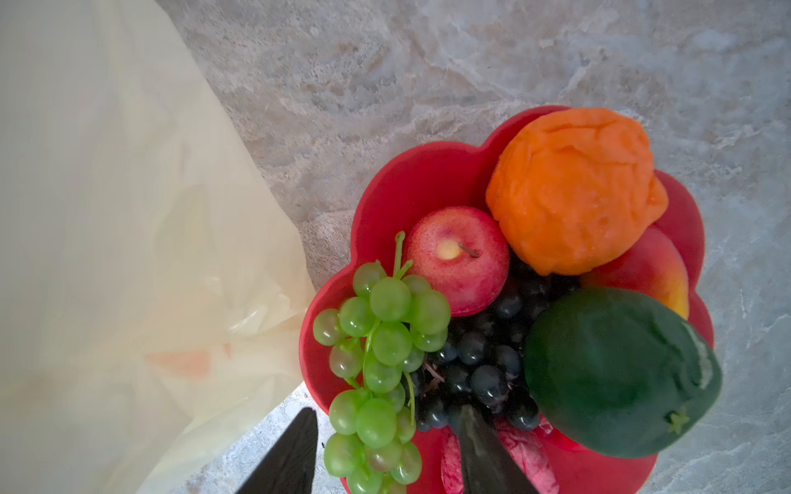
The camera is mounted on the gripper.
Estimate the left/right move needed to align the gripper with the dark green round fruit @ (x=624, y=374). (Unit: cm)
Roughly 9.5 centimetres to the right.
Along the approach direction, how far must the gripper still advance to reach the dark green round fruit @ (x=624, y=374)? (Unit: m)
Approximately 0.018 metres.
